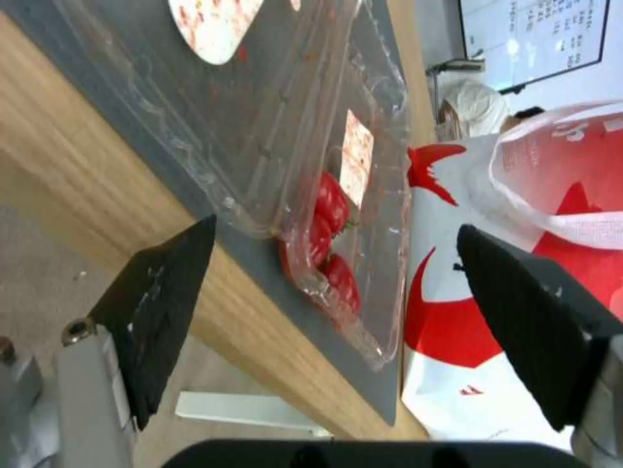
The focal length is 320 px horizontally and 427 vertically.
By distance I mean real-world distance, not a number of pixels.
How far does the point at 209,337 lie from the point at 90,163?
0.066m

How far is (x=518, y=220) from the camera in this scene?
0.315 metres

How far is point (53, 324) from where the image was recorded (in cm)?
70.2

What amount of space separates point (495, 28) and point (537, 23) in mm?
309

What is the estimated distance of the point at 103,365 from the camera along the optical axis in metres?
0.066

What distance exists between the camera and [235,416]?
2.766 ft

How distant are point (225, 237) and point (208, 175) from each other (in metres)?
0.020

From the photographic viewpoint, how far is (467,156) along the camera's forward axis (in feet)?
1.315

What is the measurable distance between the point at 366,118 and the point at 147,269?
0.204m

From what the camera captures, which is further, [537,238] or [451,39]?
[451,39]

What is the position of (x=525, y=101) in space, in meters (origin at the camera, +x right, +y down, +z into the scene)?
(1.957, -0.913, 2.835)

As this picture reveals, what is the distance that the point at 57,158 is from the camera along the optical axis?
83mm

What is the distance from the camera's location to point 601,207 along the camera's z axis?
0.890 feet

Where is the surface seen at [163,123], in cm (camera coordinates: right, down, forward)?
(-5.2, -3.0, 11.2)

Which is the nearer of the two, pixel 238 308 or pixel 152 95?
pixel 152 95

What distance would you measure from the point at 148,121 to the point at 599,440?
0.140 m

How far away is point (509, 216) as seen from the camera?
322 millimetres

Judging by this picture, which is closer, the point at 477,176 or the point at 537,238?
the point at 537,238

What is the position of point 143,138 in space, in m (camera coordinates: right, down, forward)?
(-0.056, -0.024, 0.105)

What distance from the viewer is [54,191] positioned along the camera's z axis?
3.23 inches

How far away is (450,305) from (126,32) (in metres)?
0.333

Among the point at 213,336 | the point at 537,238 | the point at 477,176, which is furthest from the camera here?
the point at 477,176

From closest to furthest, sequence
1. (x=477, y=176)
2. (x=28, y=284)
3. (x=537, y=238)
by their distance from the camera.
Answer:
1. (x=537, y=238)
2. (x=477, y=176)
3. (x=28, y=284)
